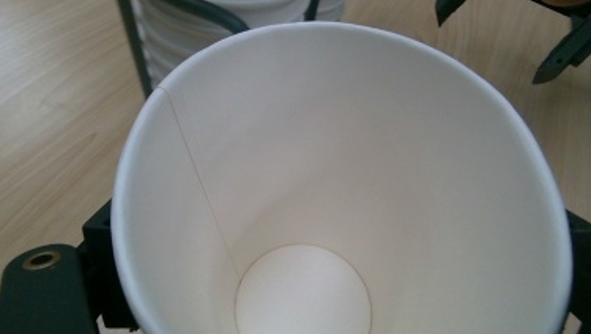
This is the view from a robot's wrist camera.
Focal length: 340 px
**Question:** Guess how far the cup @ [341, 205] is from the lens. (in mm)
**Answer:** It's roughly 125 mm from the lens.

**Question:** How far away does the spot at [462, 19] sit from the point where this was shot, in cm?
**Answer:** Close to 41.3 cm.

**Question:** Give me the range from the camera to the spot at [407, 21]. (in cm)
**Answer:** Looks like 39.0 cm.

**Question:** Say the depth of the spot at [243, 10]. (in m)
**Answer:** Approximately 0.140 m.

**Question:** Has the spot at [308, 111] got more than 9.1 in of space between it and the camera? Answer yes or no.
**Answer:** no

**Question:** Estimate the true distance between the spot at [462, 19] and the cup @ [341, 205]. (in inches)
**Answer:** That's roughly 15.2 in.

